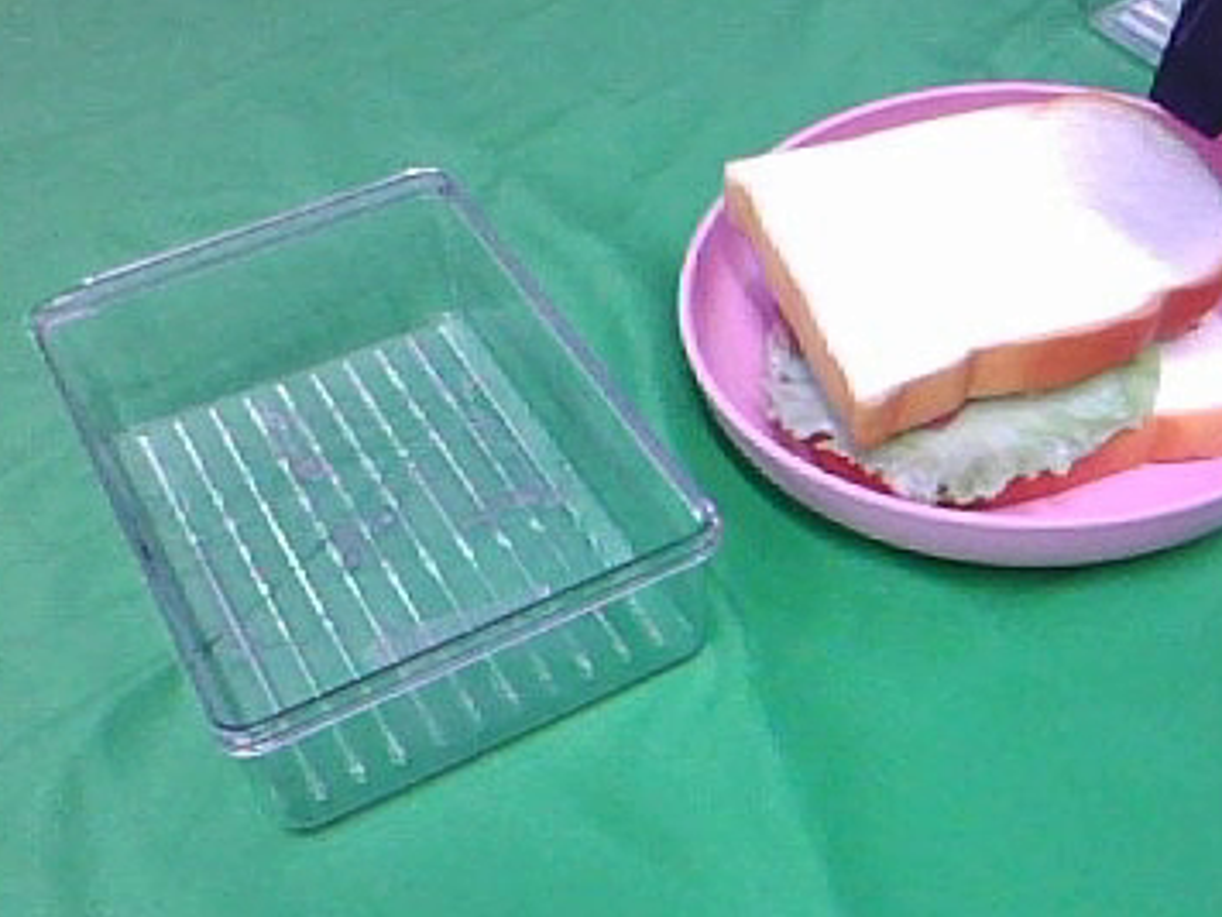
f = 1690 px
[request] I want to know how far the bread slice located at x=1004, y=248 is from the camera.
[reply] ~49.4 cm
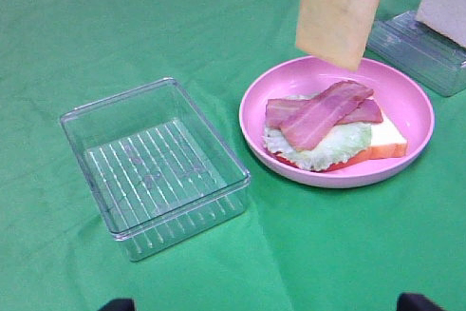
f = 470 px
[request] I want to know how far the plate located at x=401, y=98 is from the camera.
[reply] ~54.3 cm
